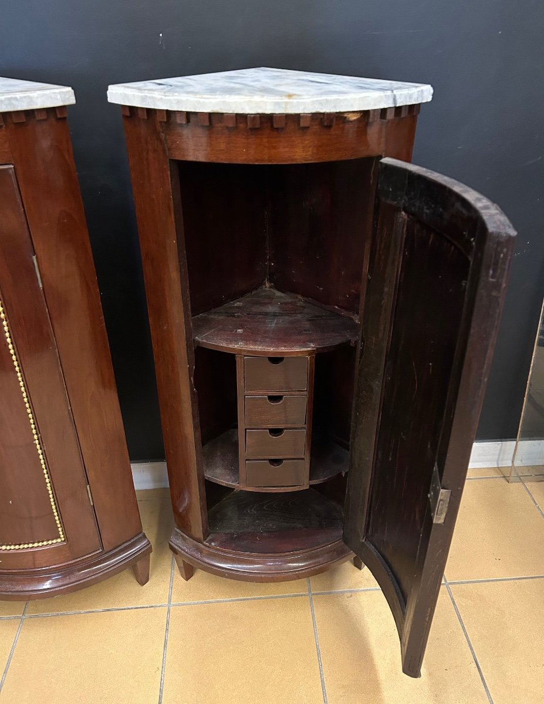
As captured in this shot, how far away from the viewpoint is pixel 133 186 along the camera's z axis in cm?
102

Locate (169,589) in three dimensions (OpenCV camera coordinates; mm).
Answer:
(-281, 649, 1487)

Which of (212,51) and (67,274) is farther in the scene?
(212,51)

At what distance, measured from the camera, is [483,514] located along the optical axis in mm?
1718

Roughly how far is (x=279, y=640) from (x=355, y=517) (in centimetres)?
39

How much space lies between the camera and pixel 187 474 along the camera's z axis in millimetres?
1310

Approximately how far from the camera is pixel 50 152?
940 mm

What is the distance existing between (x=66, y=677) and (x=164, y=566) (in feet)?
1.19

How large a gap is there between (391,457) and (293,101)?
26.0 inches

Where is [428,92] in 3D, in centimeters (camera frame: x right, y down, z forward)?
(27, -46, 96)

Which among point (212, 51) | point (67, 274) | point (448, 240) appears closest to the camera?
point (448, 240)

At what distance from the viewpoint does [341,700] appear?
47.9 inches

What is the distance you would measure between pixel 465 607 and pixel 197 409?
2.93ft

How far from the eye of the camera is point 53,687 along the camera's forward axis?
1.25 meters

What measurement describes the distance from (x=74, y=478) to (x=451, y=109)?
4.11ft

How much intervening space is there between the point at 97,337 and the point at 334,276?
0.55 meters

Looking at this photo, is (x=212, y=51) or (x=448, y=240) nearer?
(x=448, y=240)

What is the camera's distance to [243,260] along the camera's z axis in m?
1.34

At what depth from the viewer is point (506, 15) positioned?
124 cm

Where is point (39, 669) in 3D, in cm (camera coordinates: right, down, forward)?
(-55, 75, 129)

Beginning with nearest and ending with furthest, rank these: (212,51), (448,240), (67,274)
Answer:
(448,240) → (67,274) → (212,51)

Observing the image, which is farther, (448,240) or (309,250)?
(309,250)

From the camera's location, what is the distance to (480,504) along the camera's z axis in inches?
69.2
